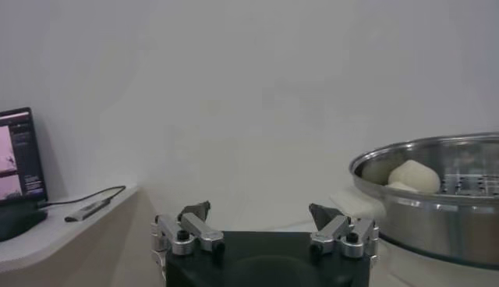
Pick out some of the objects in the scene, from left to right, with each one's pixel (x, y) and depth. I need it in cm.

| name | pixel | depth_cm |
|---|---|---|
| black laptop | [22, 179] | 65.6 |
| white steamed bun | [412, 174] | 43.3 |
| stainless steel steamer pot | [459, 224] | 24.8 |

